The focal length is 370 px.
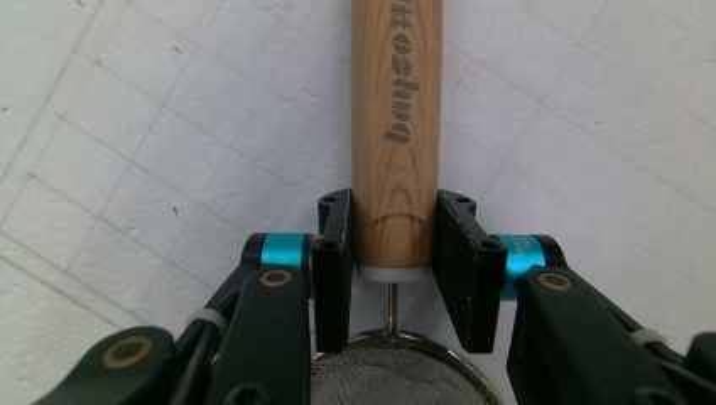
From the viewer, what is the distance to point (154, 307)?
114 millimetres

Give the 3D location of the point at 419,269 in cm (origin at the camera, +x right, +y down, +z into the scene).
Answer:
(1.4, 1.6, 8.6)

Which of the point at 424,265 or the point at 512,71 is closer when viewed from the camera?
the point at 424,265

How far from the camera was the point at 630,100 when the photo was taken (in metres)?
0.11

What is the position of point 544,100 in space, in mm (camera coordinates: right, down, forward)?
(56, -31, 109)

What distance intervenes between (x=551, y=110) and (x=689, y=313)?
76 millimetres

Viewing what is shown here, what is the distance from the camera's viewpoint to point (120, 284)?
0.11 meters

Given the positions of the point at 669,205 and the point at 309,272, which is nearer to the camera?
the point at 309,272

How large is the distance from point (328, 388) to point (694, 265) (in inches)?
4.55

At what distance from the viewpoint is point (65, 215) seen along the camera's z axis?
11.2 cm

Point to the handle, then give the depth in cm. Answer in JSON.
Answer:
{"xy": [397, 118], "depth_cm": 8.0}

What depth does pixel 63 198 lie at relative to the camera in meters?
0.11

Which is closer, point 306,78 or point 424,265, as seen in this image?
point 424,265

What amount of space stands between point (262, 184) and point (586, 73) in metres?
0.10

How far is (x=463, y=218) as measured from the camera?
77 mm

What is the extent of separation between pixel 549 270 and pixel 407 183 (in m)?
0.03

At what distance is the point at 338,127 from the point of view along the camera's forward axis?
11.0cm

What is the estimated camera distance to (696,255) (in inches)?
4.37

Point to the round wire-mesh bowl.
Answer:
[392, 375]
